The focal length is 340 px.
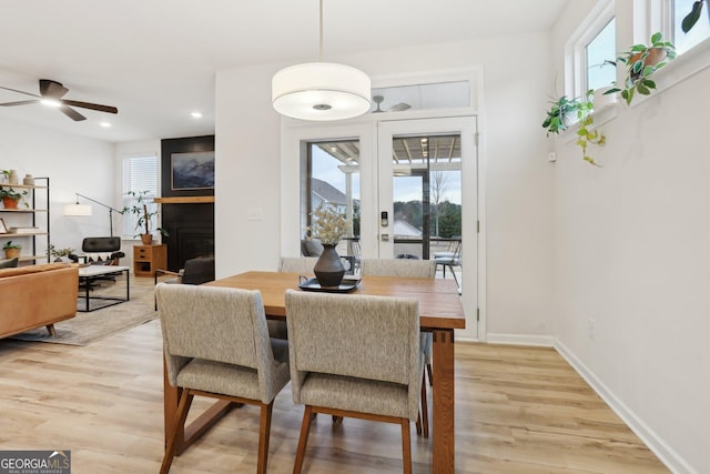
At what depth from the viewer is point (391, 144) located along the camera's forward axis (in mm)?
3363

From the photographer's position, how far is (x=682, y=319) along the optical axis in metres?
1.49

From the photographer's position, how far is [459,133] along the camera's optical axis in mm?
3223

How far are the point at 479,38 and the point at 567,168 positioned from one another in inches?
56.4

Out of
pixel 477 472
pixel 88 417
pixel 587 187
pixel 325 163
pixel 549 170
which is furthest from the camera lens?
pixel 325 163

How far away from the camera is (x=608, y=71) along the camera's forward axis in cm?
230

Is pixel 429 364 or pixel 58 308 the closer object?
pixel 429 364

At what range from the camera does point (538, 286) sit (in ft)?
10.1

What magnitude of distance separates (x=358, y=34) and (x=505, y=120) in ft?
4.99

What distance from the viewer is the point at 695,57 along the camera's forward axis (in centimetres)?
137

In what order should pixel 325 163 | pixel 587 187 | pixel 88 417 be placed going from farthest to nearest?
1. pixel 325 163
2. pixel 587 187
3. pixel 88 417

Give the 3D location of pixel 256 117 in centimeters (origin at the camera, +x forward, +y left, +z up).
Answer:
(373, 106, 130)

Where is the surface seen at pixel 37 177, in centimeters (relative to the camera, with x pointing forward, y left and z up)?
(594, 547, 103)

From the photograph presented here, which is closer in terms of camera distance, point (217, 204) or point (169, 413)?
point (169, 413)

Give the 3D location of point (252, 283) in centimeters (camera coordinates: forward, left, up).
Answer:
(203, 60, -27)

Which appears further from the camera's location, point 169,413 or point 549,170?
point 549,170

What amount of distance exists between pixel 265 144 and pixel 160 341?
222 centimetres

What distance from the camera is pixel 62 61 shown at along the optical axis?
3545mm

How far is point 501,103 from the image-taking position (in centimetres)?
311

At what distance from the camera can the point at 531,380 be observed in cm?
242

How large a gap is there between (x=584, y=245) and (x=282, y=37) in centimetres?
302

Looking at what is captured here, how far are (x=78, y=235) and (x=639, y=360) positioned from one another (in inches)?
332

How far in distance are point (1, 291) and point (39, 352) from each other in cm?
59
